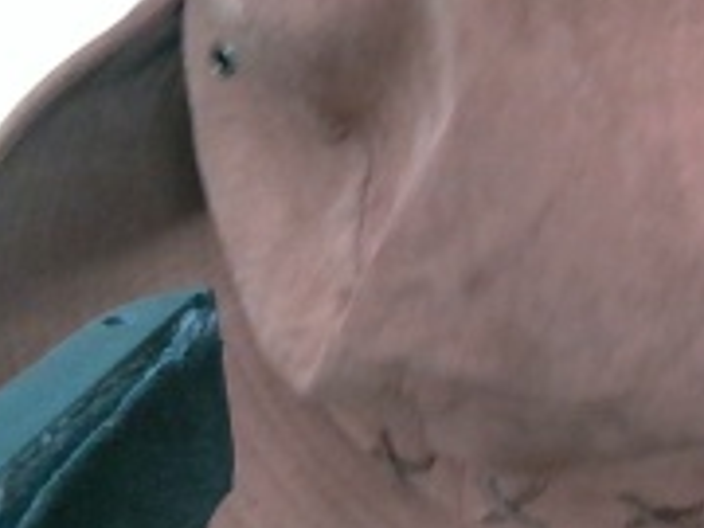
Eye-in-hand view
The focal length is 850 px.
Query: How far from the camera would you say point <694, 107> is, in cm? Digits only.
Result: 13.4
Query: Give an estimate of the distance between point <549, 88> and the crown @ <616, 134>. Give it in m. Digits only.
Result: 0.014
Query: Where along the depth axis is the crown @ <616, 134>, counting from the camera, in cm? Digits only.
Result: 13.9
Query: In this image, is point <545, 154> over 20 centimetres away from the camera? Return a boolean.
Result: False
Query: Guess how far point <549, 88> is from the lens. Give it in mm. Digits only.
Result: 138
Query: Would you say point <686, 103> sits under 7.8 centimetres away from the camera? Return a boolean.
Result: False
